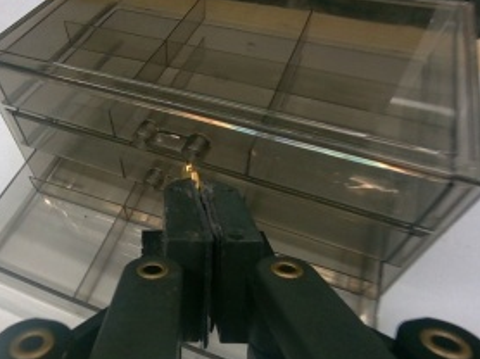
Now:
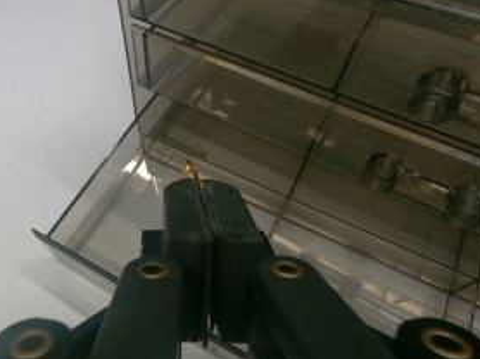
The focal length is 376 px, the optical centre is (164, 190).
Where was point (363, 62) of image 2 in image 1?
[118, 121]
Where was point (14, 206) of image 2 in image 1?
out of view
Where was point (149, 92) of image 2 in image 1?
[30, 148]
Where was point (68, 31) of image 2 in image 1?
out of view
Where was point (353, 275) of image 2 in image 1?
hidden
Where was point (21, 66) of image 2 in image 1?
out of view
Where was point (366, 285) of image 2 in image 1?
hidden
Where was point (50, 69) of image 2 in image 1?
out of view
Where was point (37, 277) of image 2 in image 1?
out of view
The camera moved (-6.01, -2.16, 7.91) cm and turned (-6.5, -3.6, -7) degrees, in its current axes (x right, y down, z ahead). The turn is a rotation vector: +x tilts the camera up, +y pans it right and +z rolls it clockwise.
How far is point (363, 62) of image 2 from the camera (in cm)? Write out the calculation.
In image 1: (118, 121)
Lens distortion: small
Corrected for the turn = (118, 121) rotated by (6.5, 3.6, 7) degrees = (152, 73)
Parallax in x = 152 − 363 = -211 px
Pixels from centre = 152 − 164 = -12 px
Depth = (focal length × move right − pixels from centre × move ahead) / parallax = (376 × (-6.01) − (-12) × 7.91) / (-211) = (-2259.76 − (-94.92)) / (-211) = -2164.84 / (-211) = 10.3 cm
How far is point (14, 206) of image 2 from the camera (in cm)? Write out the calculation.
In image 1: out of view, so can't triangulate
Depth ≈ 18.2 cm
